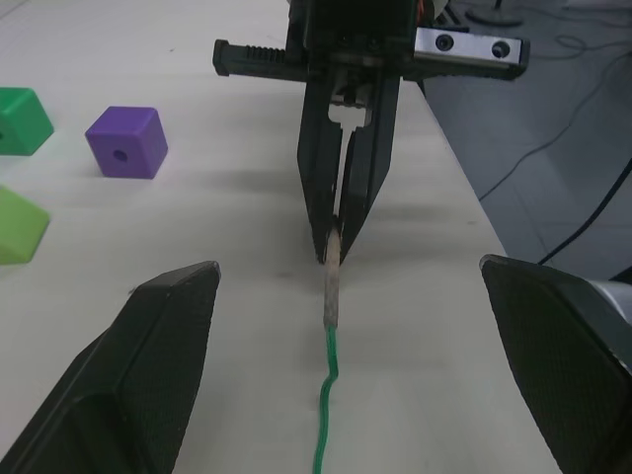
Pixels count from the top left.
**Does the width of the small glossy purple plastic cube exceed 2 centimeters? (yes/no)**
yes

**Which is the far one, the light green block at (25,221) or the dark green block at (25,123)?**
the dark green block

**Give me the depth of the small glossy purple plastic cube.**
20 centimeters

